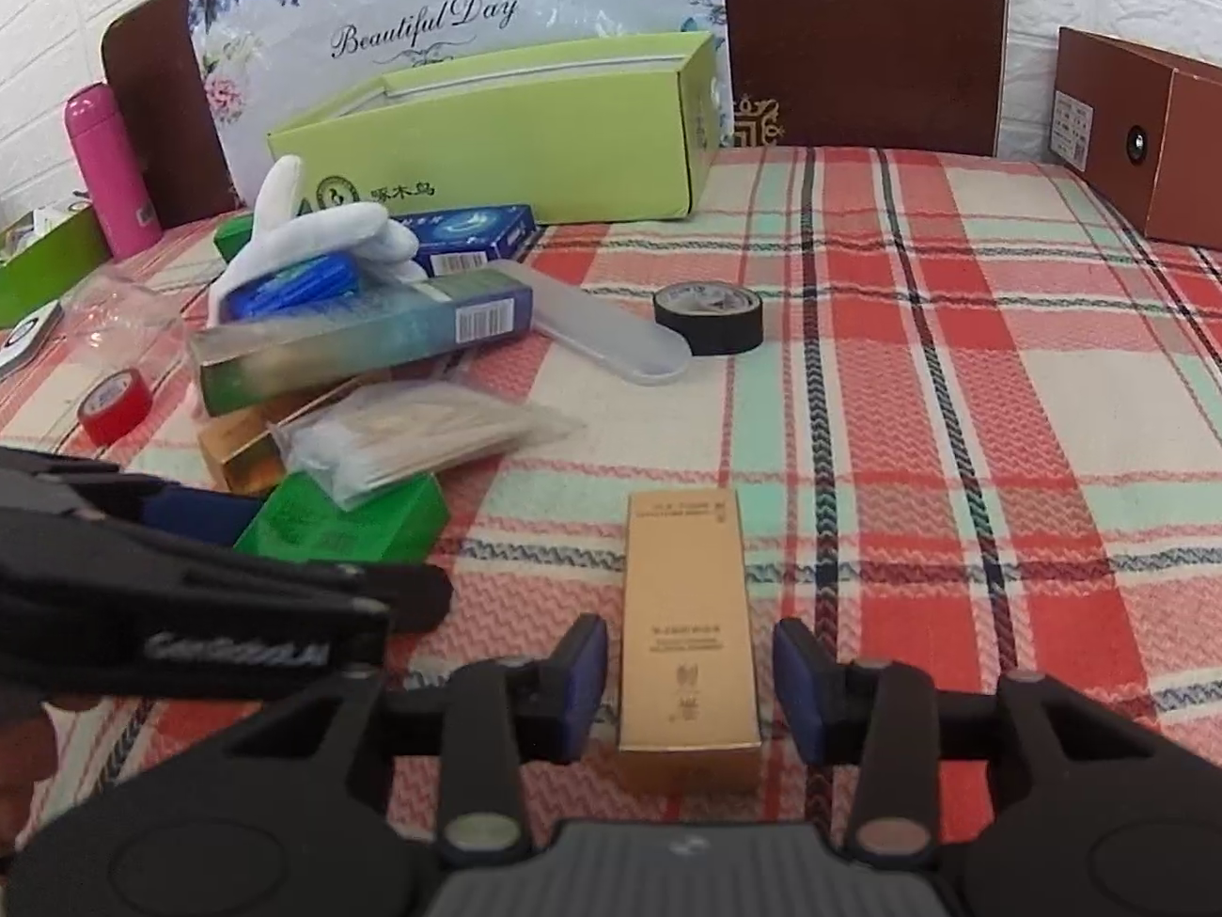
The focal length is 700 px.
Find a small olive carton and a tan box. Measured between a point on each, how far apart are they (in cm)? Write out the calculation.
Small olive carton: at (582, 130), depth: about 34.7 cm
Tan box: at (692, 733), depth: about 11.9 cm
Gap across the image: about 23.5 cm
Depth gap = 34.7 - 11.9 = 22.8 cm
Straight-line distance = sqrt(gap across the image^2 + depth gap^2) = sqrt(23.5^2 + 22.8^2) = 32.7 cm
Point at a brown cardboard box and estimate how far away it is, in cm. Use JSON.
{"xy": [1219, 160], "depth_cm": 29.7}
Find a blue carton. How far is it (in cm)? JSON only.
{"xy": [457, 241], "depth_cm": 34.9}
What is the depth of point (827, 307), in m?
0.306
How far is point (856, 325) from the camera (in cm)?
29.1
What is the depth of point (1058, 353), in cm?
27.4
